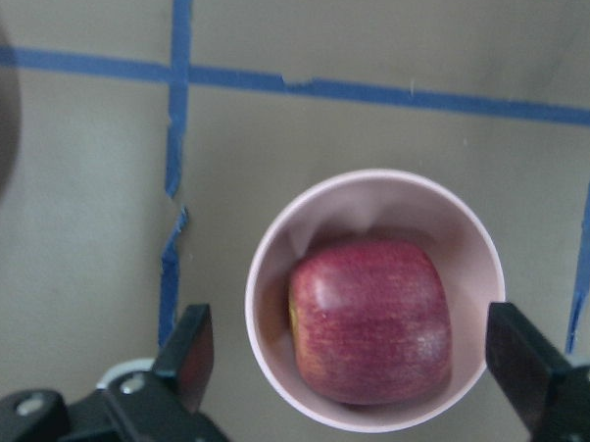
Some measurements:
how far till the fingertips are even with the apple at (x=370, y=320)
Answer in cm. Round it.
4 centimeters.
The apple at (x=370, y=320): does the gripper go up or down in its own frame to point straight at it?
It's down.
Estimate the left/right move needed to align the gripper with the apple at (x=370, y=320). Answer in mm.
It's 13 millimeters to the right.
